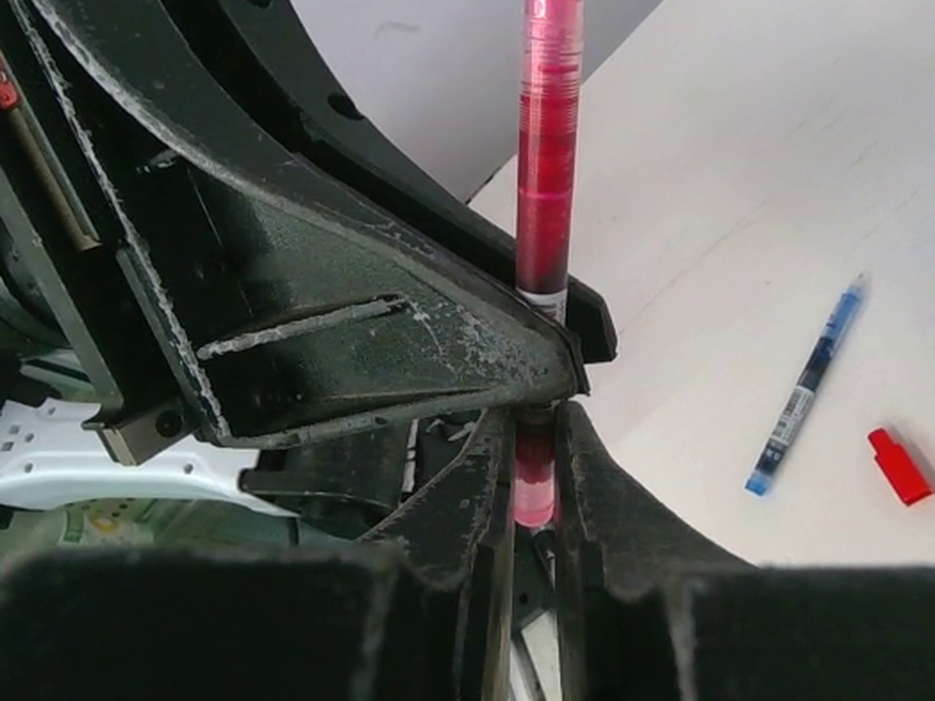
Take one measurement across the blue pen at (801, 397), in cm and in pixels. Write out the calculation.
True size ≈ 12.3 cm
Edge pixels: (754, 493), (861, 277)
Size in pixels = √((861 − 754)² + (493 − 277)²) = 241 px
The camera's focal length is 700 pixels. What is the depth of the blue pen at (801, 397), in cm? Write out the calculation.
Distance = focal length × true size ÷ size in pixels = 700 × 12.3 ÷ 241 = 35.7 cm
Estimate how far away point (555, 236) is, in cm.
12.2
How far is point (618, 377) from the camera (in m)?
0.429
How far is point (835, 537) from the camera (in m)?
0.315
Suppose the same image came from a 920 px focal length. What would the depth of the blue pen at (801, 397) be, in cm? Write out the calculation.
Distance = focal length × true size ÷ size in pixels = 920 × 12.3 ÷ 241 = 47.0 cm
